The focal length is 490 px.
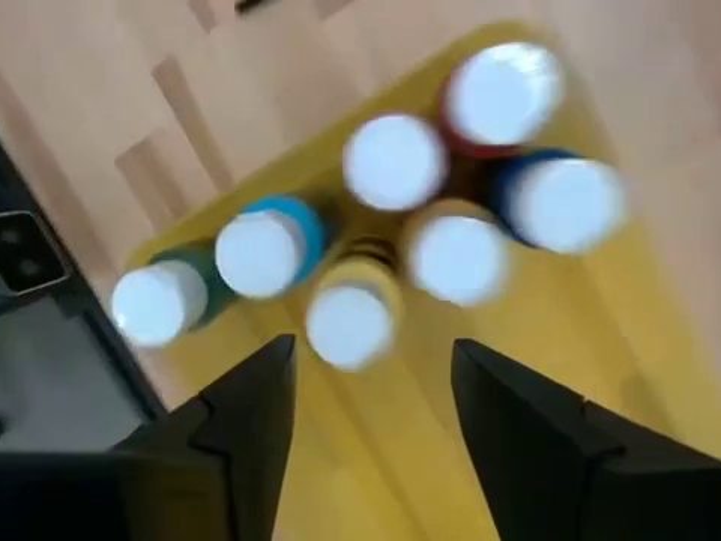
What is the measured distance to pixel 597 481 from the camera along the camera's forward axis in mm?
59

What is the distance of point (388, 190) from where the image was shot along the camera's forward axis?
145mm

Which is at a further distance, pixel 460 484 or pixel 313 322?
pixel 460 484

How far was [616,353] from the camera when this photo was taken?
0.251m

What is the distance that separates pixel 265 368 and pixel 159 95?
21.1 cm

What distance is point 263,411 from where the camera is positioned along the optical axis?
0.073m

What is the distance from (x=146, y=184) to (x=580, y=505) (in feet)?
0.827

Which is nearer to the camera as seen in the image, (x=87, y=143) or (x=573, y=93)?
(x=573, y=93)

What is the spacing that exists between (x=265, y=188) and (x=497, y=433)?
0.635ft

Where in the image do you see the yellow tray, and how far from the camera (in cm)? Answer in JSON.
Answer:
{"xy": [631, 374], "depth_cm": 25.3}

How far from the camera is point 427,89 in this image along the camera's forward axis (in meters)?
0.231

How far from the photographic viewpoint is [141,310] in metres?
0.162

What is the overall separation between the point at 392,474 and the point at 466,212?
0.187 m

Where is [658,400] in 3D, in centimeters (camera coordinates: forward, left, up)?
(25.5, -15.1, -6.6)

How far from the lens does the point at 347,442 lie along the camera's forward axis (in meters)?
0.278

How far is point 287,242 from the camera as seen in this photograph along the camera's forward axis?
0.499 feet

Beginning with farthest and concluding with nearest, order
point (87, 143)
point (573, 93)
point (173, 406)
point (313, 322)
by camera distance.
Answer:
point (173, 406) → point (87, 143) → point (573, 93) → point (313, 322)

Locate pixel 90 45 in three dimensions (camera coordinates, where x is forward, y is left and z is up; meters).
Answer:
(0.242, 0.139, 0.116)
